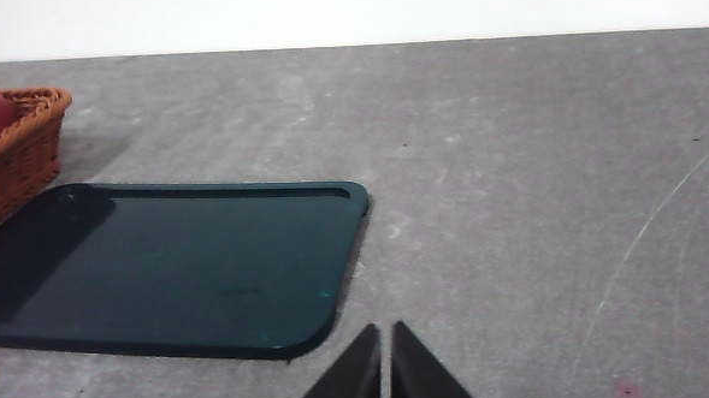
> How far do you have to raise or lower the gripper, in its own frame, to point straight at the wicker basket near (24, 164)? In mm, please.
Down 48 millimetres.
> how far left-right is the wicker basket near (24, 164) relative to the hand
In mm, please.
Left 281 millimetres.
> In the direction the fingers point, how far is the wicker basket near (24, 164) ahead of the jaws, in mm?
308 millimetres.
